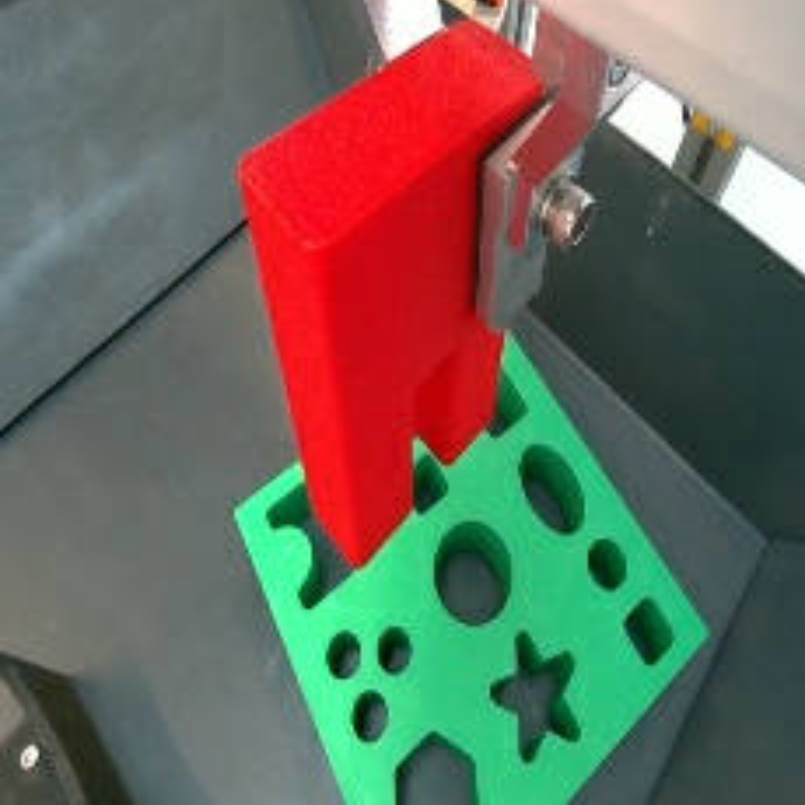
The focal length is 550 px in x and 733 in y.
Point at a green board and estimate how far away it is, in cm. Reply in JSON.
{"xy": [582, 617], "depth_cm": 35.3}
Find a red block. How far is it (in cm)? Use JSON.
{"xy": [365, 211], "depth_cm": 10.2}
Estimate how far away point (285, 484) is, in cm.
38.3
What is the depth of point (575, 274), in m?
0.461
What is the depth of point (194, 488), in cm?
43.2
